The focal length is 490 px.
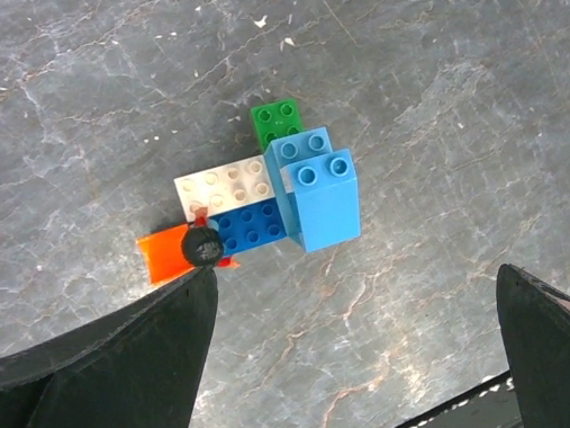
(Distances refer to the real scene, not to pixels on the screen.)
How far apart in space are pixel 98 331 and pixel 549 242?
0.421m

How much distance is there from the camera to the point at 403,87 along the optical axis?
0.395m

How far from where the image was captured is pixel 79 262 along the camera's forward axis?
1.225 feet

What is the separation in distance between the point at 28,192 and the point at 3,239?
36 millimetres

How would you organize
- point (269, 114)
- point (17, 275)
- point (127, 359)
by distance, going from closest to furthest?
point (127, 359) < point (269, 114) < point (17, 275)

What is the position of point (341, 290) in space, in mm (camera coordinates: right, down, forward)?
(47, 62, 396)

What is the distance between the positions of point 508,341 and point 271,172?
23.6cm

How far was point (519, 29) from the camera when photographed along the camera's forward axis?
40.4cm

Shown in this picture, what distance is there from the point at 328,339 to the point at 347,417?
0.228 feet

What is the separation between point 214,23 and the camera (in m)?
0.376

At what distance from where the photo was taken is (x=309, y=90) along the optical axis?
0.386 meters

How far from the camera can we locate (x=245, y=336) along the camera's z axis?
0.389 metres

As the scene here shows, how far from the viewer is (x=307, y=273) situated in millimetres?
392

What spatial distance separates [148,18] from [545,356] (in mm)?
356

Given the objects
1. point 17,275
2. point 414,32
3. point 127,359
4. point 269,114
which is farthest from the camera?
point 414,32

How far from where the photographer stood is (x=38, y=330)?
1.222 feet

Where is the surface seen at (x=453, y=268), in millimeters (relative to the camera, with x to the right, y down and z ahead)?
(147, 48, 407)

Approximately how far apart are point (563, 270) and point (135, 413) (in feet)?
1.412

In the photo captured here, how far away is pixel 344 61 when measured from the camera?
1.273 feet

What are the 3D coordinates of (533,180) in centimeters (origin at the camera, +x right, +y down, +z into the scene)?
(22.5, -3.0, 41.2)

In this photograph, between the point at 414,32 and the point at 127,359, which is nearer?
the point at 127,359

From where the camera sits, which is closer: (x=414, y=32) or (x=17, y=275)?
(x=17, y=275)
